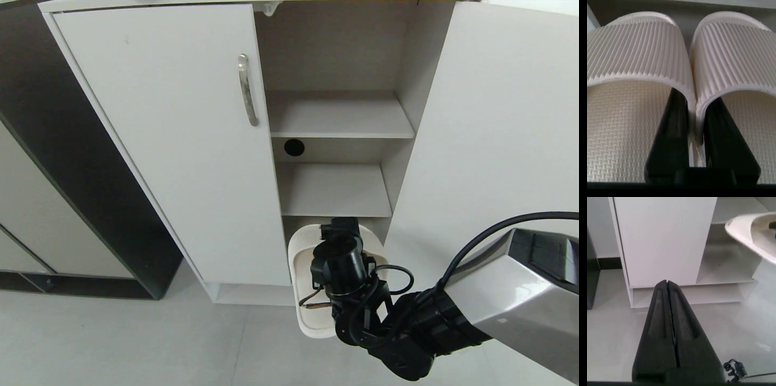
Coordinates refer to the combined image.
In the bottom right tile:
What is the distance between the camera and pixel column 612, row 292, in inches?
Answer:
The depth is 32 inches.
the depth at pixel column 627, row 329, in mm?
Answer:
Looks like 694 millimetres.
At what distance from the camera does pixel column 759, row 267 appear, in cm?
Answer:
Roughly 69 centimetres from the viewpoint.
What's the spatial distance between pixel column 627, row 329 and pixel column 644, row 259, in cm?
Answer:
Straight line: 31 centimetres.
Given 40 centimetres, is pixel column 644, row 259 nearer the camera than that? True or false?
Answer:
False
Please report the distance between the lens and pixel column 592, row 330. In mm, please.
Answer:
669 millimetres.
